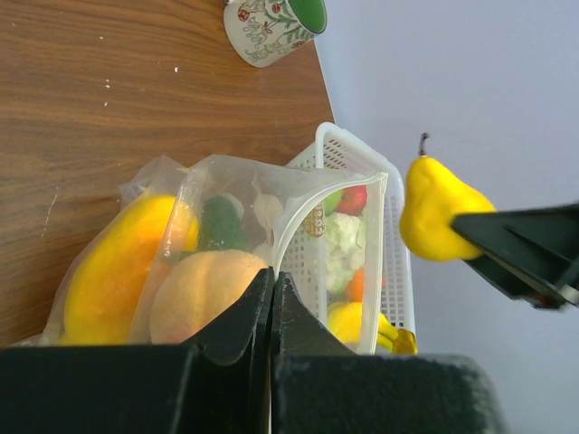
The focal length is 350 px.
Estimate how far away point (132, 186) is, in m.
0.357
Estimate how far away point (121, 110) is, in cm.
36.1
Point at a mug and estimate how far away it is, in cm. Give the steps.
Position in the image: (264, 29)
Edge pixels: (226, 33), (319, 33)
Size in the image = 319 - 226 = 93 px
Actual size ≈ 13.2 cm
Depth = focal length · actual size / size in the image = 350 · 13.2 / 93 = 49.7 cm
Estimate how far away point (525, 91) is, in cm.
55.5
